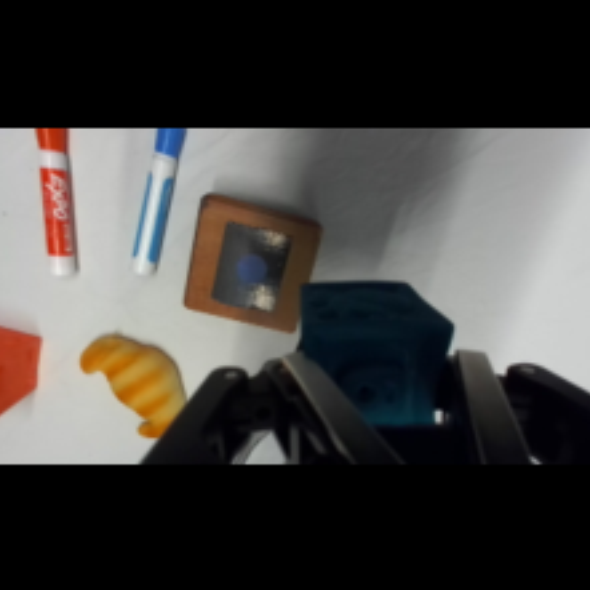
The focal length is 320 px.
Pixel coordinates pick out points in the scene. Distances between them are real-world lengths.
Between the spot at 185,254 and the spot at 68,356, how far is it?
0.150 metres.
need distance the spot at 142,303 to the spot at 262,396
0.220 metres.
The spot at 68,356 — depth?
0.298 metres.
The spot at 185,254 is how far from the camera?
0.275 metres.
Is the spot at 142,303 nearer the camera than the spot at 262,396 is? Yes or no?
No.
